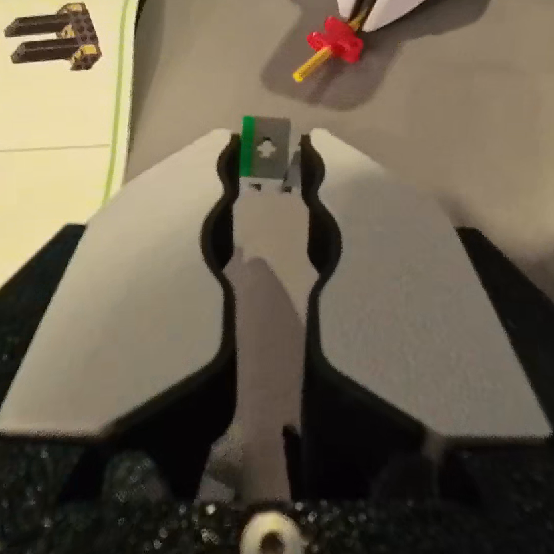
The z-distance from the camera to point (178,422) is 7.3cm.
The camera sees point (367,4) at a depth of 23.0cm.
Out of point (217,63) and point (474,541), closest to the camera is point (474,541).
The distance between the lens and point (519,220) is 19.0cm.
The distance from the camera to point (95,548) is 5.5cm.
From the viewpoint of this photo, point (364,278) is 8.7cm away.
